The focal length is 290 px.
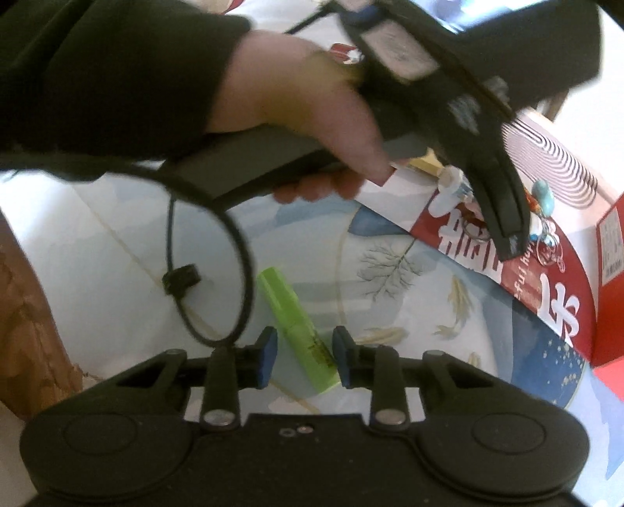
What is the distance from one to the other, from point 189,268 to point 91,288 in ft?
0.317

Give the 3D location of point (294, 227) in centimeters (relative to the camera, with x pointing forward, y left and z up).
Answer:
(21.5, 0.9, 2.9)

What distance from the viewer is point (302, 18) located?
1.632 feet

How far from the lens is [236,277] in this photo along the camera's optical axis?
0.195 m

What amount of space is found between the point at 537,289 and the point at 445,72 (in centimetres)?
21.1

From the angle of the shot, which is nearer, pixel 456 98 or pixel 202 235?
pixel 456 98

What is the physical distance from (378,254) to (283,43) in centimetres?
15.5

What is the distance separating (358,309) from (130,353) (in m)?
0.158

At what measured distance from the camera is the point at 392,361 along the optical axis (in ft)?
0.277

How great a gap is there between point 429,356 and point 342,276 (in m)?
0.113

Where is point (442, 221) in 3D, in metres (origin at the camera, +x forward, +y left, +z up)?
(0.218, -0.111, 0.037)

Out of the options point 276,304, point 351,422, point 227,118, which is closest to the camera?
point 351,422

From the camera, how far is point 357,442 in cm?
4.9

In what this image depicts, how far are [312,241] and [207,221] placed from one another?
86 millimetres

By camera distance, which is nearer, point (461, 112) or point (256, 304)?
point (461, 112)

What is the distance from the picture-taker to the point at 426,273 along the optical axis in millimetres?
197

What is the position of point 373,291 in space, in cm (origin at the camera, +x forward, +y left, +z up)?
(19.0, -4.5, -1.7)

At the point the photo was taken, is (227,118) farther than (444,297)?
No

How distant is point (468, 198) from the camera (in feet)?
0.649

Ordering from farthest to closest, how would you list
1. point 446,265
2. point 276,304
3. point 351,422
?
point 446,265 > point 276,304 > point 351,422

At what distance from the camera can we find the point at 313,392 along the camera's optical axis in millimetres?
158

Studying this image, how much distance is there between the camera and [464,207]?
0.225 meters

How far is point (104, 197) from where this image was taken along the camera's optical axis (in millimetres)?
238
